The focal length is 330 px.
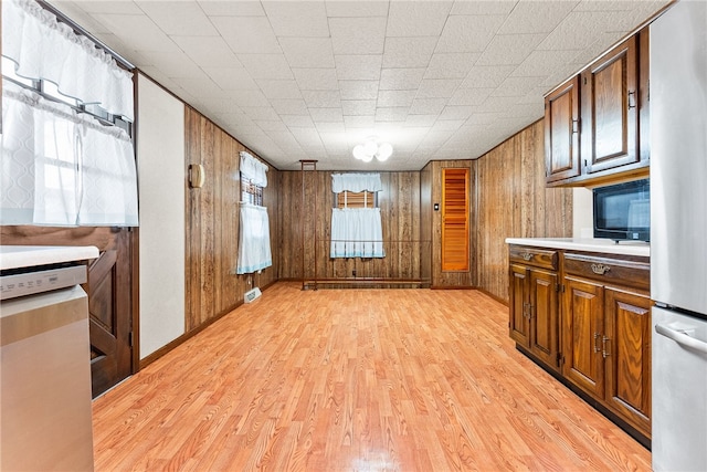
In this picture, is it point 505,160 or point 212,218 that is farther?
point 505,160

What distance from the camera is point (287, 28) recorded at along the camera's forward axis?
6.59 feet

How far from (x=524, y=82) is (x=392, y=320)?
276cm

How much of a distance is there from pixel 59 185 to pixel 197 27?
122 cm

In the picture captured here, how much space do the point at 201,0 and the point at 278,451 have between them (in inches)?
92.3

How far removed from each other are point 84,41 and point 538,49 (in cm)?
292

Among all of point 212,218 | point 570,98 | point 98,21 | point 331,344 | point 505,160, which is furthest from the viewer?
point 505,160

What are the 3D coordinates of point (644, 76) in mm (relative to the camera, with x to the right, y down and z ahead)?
(1563, -854, 1767)

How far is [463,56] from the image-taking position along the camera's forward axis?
2.36m

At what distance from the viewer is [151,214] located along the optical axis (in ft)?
8.78

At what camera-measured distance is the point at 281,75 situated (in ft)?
8.60

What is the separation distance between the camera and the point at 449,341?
10.4ft

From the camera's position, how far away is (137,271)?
2488 millimetres

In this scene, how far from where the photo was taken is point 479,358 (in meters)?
2.71

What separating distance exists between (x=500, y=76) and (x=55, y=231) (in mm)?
3248

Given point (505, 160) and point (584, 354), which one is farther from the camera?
point (505, 160)

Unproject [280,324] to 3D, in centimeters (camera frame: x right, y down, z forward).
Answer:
(-84, 101, 377)

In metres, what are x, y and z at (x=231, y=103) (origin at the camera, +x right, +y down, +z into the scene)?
(-1.19, -1.30, 3.22)

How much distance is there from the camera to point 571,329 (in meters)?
2.09

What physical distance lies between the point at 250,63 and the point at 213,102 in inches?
37.9

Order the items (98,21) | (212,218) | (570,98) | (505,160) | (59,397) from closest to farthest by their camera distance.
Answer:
(59,397) → (98,21) → (570,98) → (212,218) → (505,160)

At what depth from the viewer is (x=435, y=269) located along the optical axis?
5910mm

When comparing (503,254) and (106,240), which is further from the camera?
(503,254)
